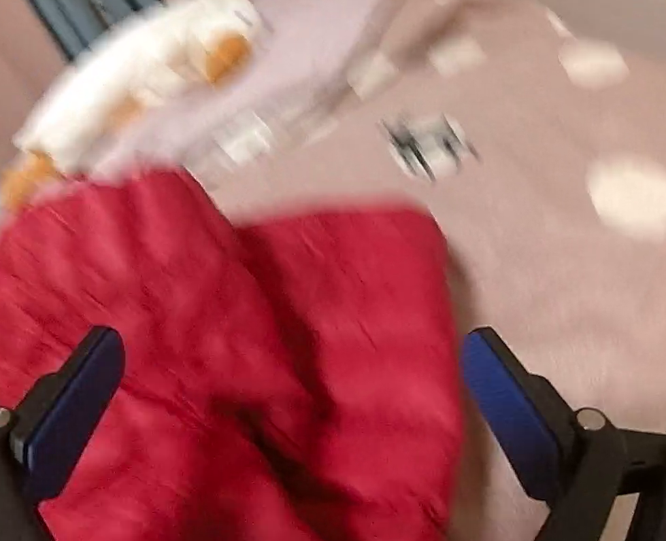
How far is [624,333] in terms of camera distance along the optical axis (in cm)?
18.6

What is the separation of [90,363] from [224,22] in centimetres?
81.3

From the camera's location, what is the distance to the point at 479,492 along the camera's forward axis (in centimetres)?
17.4

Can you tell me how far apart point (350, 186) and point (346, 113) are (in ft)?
0.493

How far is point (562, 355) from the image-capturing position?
199mm

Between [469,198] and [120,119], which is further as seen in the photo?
[120,119]

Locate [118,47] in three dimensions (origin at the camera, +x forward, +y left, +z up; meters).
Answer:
(0.673, 0.429, 0.439)

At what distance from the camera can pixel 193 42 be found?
695 mm

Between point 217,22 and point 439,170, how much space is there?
2.074 ft

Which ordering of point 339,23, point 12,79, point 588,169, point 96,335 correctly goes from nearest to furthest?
point 96,335, point 588,169, point 339,23, point 12,79

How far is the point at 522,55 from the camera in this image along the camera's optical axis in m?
0.401

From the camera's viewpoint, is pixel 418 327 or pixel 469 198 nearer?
pixel 418 327

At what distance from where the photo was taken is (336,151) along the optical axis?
43.8cm

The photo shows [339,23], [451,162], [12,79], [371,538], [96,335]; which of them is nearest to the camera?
[96,335]

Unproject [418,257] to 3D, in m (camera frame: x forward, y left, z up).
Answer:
(0.223, -0.046, 0.006)

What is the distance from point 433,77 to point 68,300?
0.458m

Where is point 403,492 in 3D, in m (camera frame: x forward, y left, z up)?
(0.159, -0.031, -0.095)

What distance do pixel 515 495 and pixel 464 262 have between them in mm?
156

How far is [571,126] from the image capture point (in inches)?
11.80

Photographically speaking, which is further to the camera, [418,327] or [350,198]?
[350,198]

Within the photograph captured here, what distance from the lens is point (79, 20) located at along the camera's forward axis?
0.997 metres

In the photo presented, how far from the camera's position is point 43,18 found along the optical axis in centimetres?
95.6

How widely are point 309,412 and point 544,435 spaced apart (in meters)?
0.134
